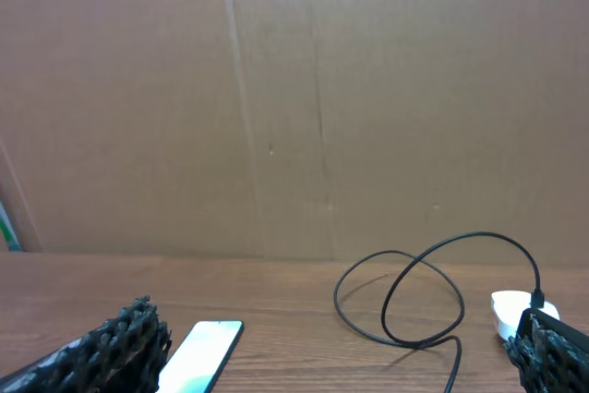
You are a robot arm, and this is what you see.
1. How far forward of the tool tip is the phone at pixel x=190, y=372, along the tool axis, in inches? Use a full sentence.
In the gripper's forward direction, the gap from the tips to the phone at pixel x=190, y=372 measures 9.0in.
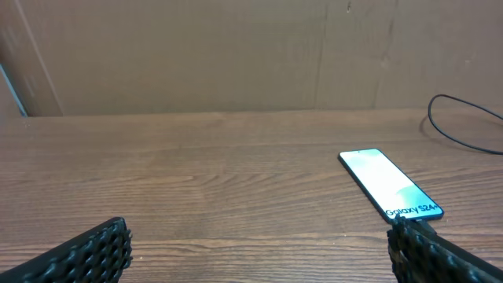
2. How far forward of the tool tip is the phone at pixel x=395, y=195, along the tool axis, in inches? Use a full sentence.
In the gripper's forward direction, the gap from the tips to the phone at pixel x=395, y=195 measures 8.2in.
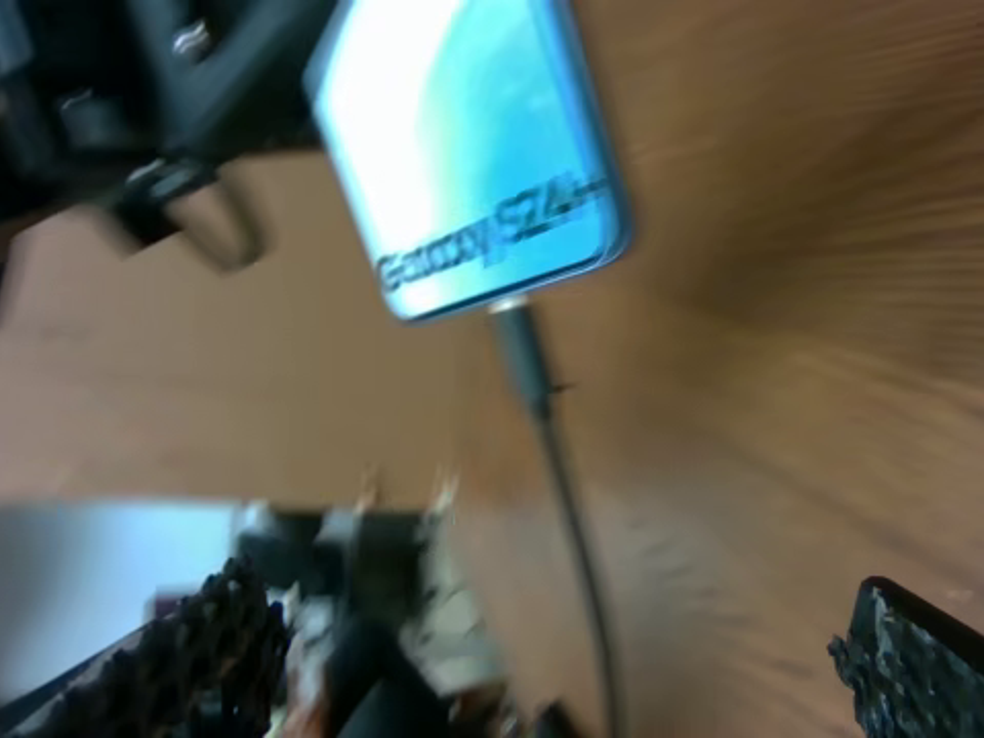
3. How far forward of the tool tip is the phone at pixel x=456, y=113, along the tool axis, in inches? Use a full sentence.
In the gripper's forward direction, the gap from the tips to the phone at pixel x=456, y=113 measures 2.6in.
